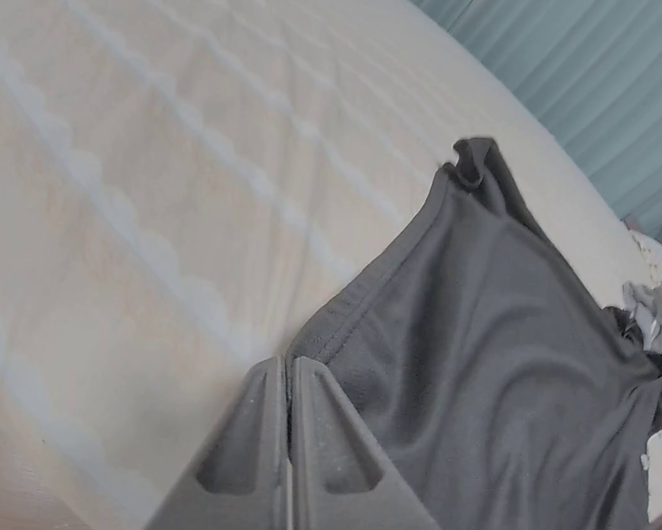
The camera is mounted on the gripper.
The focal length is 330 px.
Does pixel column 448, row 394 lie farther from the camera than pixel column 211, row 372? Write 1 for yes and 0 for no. 1
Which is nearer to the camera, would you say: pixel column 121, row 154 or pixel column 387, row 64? pixel column 121, row 154
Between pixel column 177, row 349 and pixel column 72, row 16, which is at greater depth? pixel column 72, row 16
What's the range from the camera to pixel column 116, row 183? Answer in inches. about 5 in
